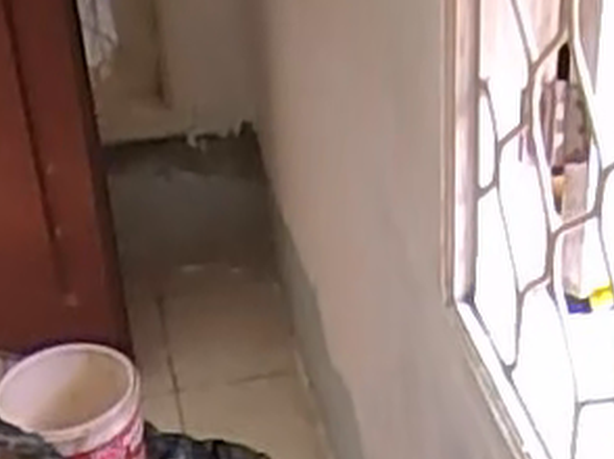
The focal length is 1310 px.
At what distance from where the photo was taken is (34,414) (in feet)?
4.85

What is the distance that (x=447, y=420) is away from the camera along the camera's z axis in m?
1.41

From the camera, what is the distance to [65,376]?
1.50 metres

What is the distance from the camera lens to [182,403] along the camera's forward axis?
2.48 m

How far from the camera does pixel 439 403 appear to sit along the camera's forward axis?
141.5 centimetres

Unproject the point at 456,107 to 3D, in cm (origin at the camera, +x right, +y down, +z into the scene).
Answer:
(13.8, -11.3, 120.9)

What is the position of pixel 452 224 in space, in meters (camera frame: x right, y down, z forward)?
(0.140, -0.005, 1.266)

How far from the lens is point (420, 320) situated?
140.3 cm

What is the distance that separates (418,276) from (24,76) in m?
1.05

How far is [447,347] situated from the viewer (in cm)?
134.8

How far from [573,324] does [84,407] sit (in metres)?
0.91

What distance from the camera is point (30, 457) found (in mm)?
1353

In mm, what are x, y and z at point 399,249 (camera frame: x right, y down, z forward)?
(102, 22, 1432)

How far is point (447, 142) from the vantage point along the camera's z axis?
124.6cm
